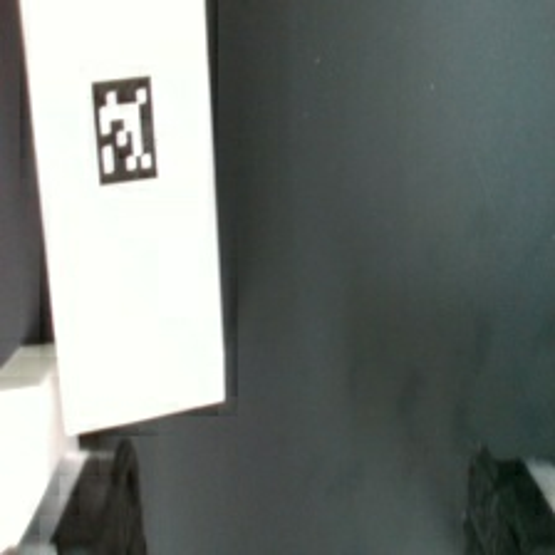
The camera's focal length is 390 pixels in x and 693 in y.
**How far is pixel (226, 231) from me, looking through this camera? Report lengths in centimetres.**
Around 17.6 cm

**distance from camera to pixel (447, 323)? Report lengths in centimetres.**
Around 19.6 cm

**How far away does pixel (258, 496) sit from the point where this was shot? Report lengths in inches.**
Around 7.6 in

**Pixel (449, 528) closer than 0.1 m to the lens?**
No

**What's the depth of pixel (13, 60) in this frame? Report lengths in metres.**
Around 0.155 m

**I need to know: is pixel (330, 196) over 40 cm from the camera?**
No

